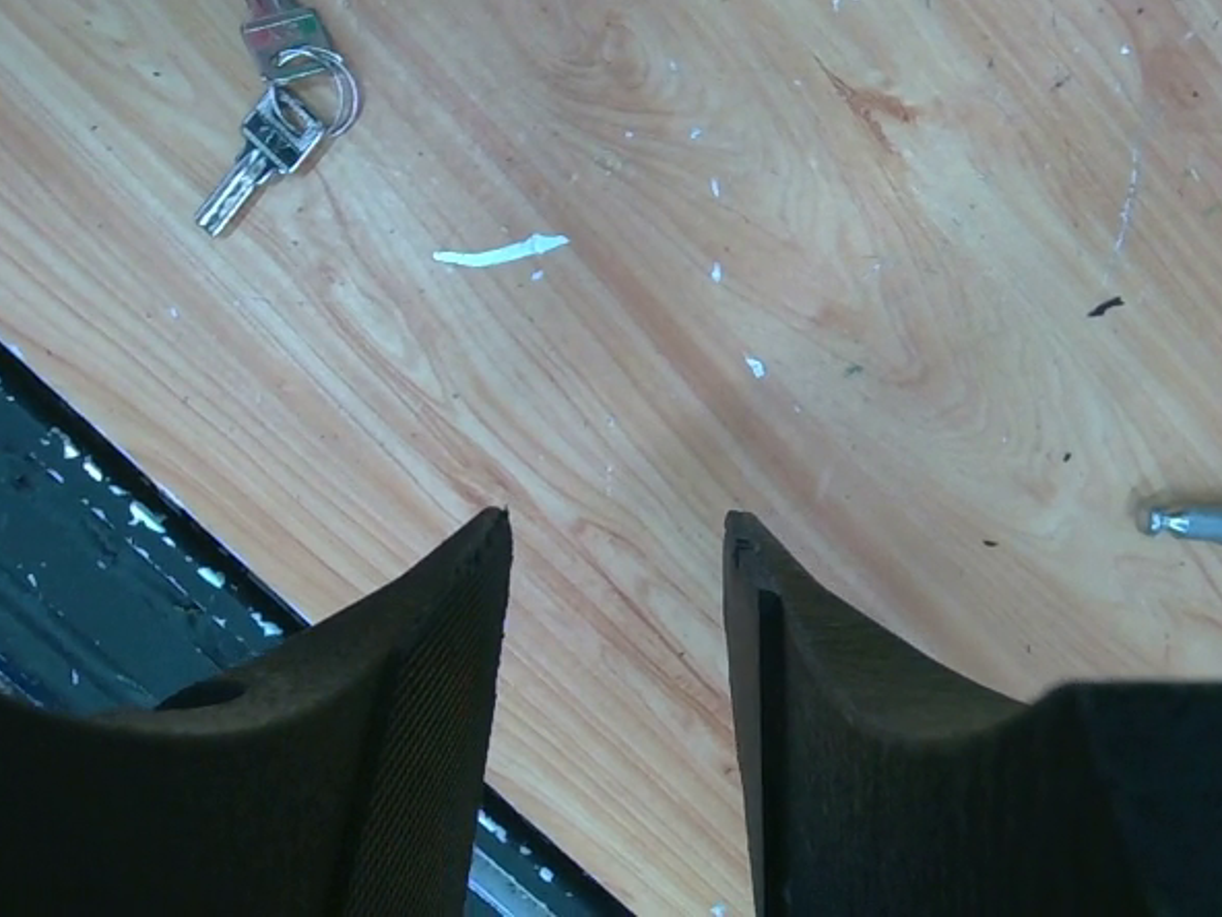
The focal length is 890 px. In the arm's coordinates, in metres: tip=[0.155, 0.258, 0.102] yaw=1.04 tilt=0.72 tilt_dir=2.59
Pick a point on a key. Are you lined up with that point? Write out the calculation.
Key: at (281, 131)
Spot straight below the gripper: (625, 440)
Gap right in the picture ~ -0.084 m
Gap up in the picture ~ 0.077 m
Picture right, in the arm's axes = (cos(yaw), sin(yaw)) = (cos(1.04), sin(1.04)) = (0.506, 0.862)
Picture up, in the arm's axes = (-sin(yaw), cos(yaw)) = (-0.862, 0.506)
Move = gap right * picture right + gap up * picture up = -0.084 * (0.506, 0.862) + 0.077 * (-0.862, 0.506) = (-0.109, -0.033) m
Goal = tip + move = (0.155, 0.258) + (-0.109, -0.033) = (0.046, 0.225) m
Distance to move = sqrt((-0.109)**2 + (-0.033)**2) = 0.114 m
Lined up (within 0.02 m)? 0.114 >= 0.02, so no
